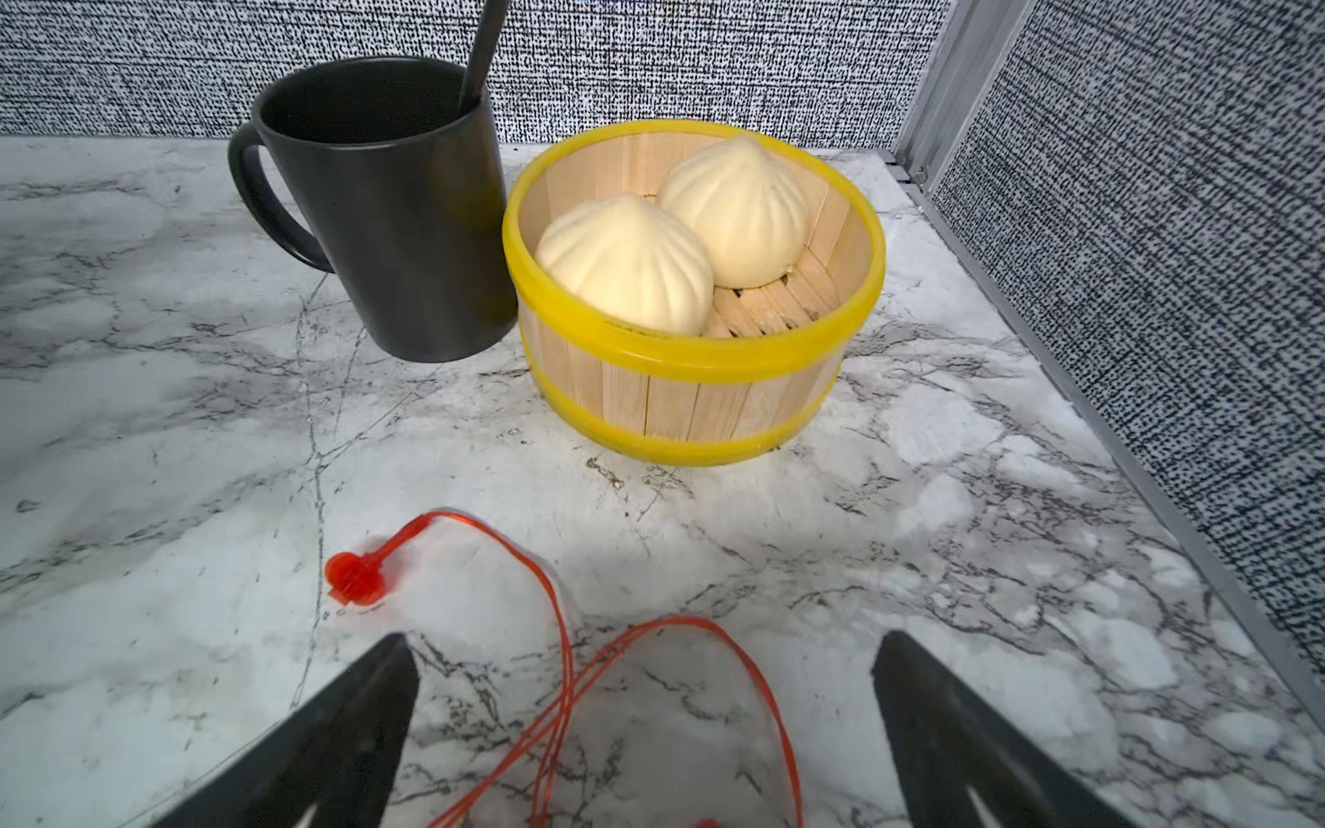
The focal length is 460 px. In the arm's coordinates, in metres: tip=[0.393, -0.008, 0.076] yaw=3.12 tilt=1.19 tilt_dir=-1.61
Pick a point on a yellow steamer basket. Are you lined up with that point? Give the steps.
Yellow steamer basket: at (683, 401)
Going straight down, the gripper lands at: (638, 725)
Gap right in the image ≈ 0.013 m
Gap up in the image ≈ 0.086 m
Image right, in the arm's axes = (cos(yaw), sin(yaw)) = (cos(3.12), sin(3.12)) = (-1.000, 0.022)
Image up, in the arm's axes = (-sin(yaw), cos(yaw)) = (-0.022, -1.000)
Move = gap right * image right + gap up * image up = 0.013 * (-1.000, 0.022) + 0.086 * (-0.022, -1.000) = (-0.015, -0.086) m
Goal = tip + move = (0.393, -0.008) + (-0.015, -0.086) = (0.378, -0.094) m
Length of the move = sqrt((-0.015)^2 + (-0.086)^2) = 0.087 m
Lined up (within 0.02 m)? 0.087 >= 0.02, so no
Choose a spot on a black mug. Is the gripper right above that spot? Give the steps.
Black mug: at (388, 165)
Going straight down, the gripper lands at: (638, 725)
Gap right in the image ≈ -0.091 m
Gap up in the image ≈ 0.135 m
Image right, in the arm's axes = (cos(yaw), sin(yaw)) = (cos(3.12), sin(3.12)) = (-1.000, 0.022)
Image up, in the arm's axes = (-sin(yaw), cos(yaw)) = (-0.022, -1.000)
Move = gap right * image right + gap up * image up = -0.091 * (-1.000, 0.022) + 0.135 * (-0.022, -1.000) = (0.088, -0.137) m
Goal = tip + move = (0.393, -0.008) + (0.088, -0.137) = (0.481, -0.145) m
Length of the move = sqrt(0.088^2 + (-0.137)^2) = 0.163 m
Lined up (within 0.02 m)? 0.163 >= 0.02, so no
